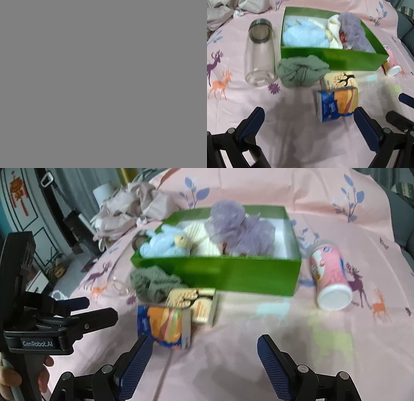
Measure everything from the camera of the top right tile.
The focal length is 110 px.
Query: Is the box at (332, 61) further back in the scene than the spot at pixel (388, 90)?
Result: nope
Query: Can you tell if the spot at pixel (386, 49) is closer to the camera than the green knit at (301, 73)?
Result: nope
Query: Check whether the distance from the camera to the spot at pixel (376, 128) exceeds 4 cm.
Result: yep
